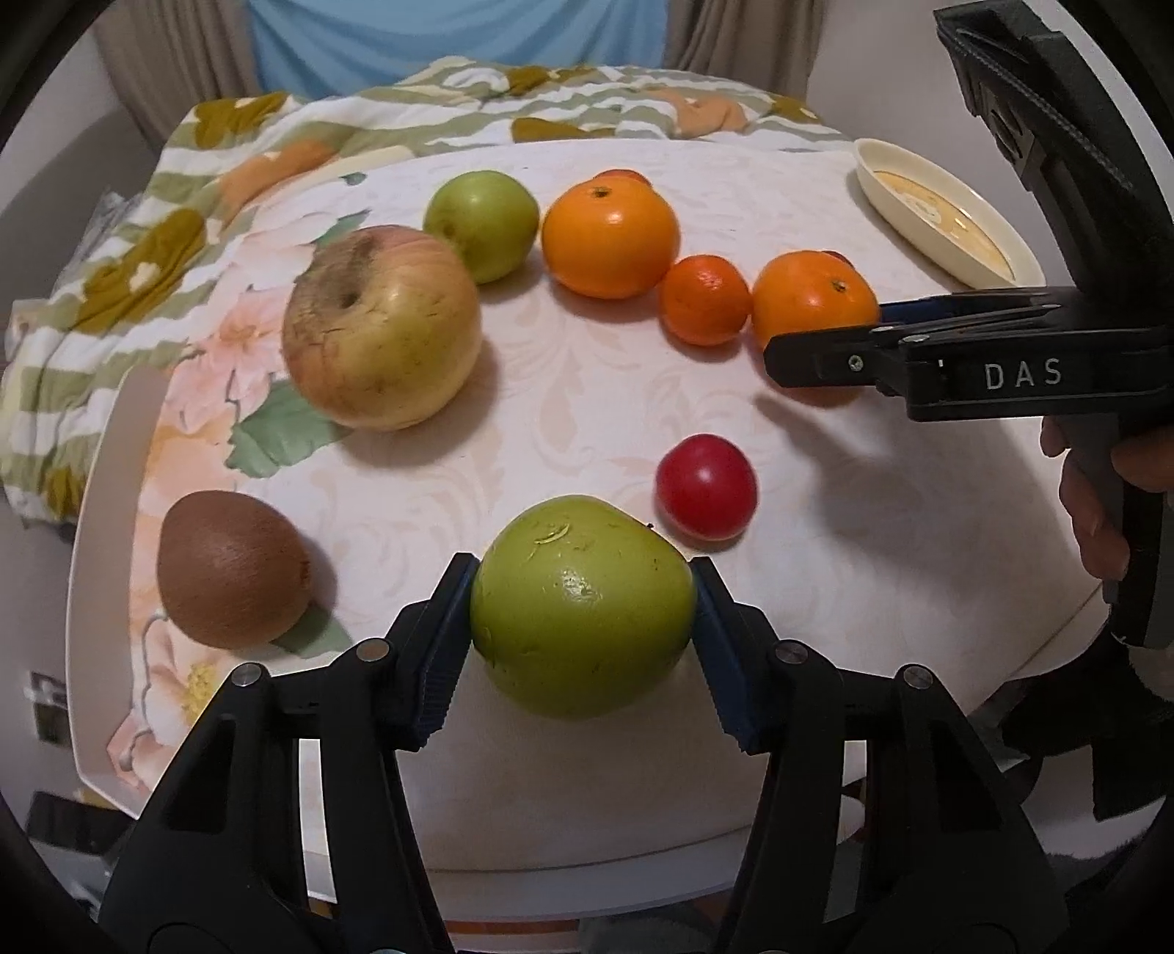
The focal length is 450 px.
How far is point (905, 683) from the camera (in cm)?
5.8
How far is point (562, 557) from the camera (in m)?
0.092
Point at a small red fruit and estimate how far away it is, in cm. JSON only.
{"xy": [706, 486], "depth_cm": 12.6}
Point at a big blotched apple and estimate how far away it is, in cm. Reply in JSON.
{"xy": [382, 326], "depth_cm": 11.5}
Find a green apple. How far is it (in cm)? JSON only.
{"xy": [582, 605], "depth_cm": 8.6}
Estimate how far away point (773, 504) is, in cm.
14.9
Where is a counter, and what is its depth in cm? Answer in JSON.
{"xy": [602, 410], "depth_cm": 16.6}
